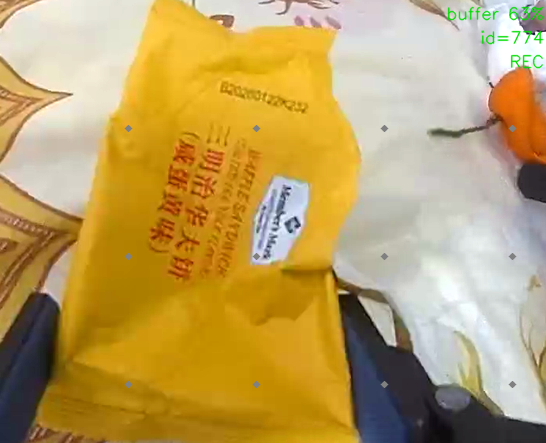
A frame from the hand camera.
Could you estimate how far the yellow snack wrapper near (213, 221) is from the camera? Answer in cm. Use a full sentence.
From where the picture was taken, the yellow snack wrapper near (213, 221) is about 10.7 centimeters away.
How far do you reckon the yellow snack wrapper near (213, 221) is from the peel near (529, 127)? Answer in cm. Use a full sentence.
The estimated distance from the peel near (529, 127) to the yellow snack wrapper near (213, 221) is 18.5 centimeters.
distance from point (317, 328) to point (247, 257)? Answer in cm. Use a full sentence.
The direct distance between point (317, 328) and point (247, 257) works out to 2.2 centimeters.
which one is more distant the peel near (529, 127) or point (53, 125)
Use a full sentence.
Depth comparison of the peel near (529, 127) and point (53, 125): the farther is the peel near (529, 127).
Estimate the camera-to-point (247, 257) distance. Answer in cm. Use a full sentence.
From the lens, point (247, 257) is about 10.6 centimeters away.
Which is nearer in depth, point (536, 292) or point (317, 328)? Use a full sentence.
Between point (536, 292) and point (317, 328), the lens is nearest to point (317, 328).
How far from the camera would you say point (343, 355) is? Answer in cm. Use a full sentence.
Point (343, 355) has a depth from the camera of 9.8 centimeters.
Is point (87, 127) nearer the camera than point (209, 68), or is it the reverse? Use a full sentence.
In the depth comparison of point (87, 127) and point (209, 68), the closer one is point (209, 68).
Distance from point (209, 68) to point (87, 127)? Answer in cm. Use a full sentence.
The straight-line distance between point (87, 127) and point (209, 68) is 6.8 centimeters.
